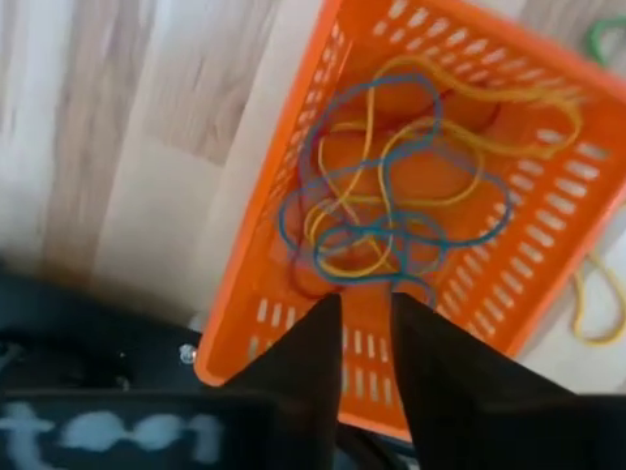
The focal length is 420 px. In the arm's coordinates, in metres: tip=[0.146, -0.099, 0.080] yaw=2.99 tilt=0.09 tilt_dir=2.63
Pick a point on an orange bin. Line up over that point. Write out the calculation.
Orange bin: pixel (616, 105)
Where the gripper would land: (338, 210)
Offset right in the image ~ 0.085 m
Offset up in the image ~ 0.048 m
Image right, in the arm's axes = (cos(yaw), sin(yaw)) = (cos(2.99), sin(2.99)) = (-0.989, 0.151)
Image up, in the arm's axes = (-sin(yaw), cos(yaw)) = (-0.151, -0.989)
Move = offset right * image right + offset up * image up = 0.085 * (-0.989, 0.151) + 0.048 * (-0.151, -0.989) = (-0.091, -0.035) m
Target = tip + move = (0.146, -0.099) + (-0.091, -0.035) = (0.055, -0.134) m
Distance to move = sqrt((-0.091)**2 + (-0.035)**2) = 0.097 m
Lined up already (within 0.02 m)? 0.097 >= 0.02, so no
